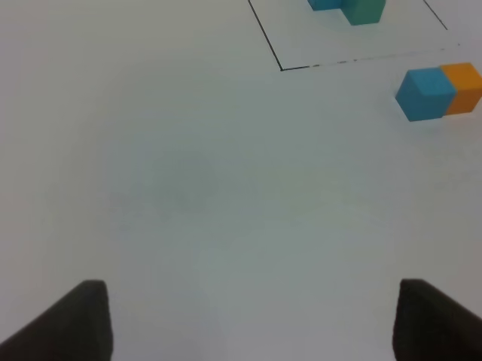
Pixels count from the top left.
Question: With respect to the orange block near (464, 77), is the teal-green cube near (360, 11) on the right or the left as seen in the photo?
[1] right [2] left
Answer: 2

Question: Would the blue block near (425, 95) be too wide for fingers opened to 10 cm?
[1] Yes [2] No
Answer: 2

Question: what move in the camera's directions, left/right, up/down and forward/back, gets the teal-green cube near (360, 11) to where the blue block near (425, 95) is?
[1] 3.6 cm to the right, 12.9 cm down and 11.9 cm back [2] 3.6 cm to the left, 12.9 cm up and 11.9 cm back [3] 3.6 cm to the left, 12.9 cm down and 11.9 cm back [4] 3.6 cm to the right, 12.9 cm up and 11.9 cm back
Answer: 1

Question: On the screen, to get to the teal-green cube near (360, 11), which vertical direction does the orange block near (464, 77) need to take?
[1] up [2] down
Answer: 1

